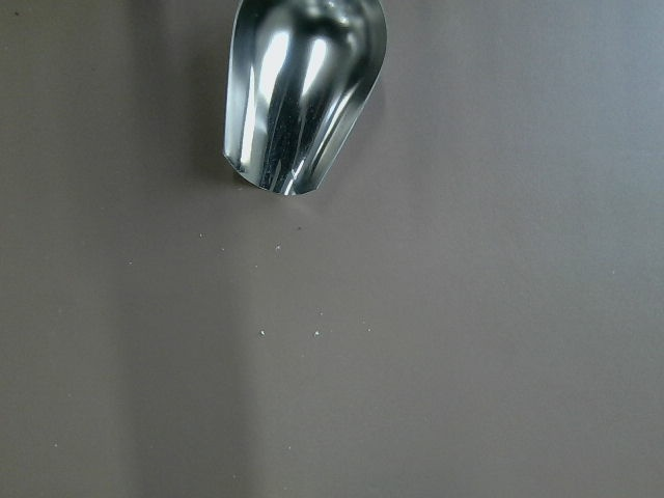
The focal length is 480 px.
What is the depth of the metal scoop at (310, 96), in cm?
31.0
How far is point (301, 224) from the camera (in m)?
0.344
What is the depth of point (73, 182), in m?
0.340
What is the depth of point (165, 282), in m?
0.344
